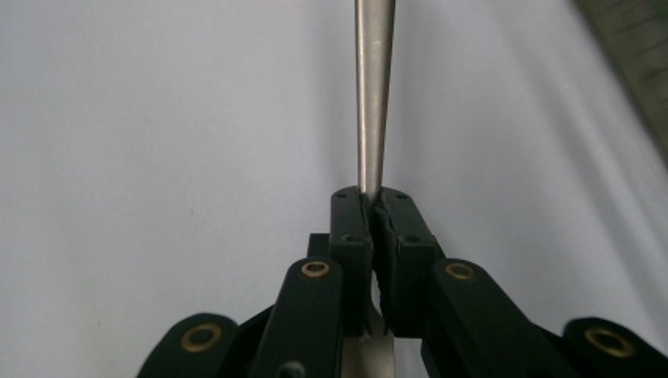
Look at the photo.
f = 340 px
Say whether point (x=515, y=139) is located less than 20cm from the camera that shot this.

Yep

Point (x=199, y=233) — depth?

12.2cm

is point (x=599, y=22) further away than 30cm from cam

Nope

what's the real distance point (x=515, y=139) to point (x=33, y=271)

18.0cm

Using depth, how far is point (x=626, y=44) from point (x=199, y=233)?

16.3cm

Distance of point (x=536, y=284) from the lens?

11.6cm

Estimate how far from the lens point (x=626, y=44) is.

11.7cm

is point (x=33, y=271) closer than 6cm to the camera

Nope

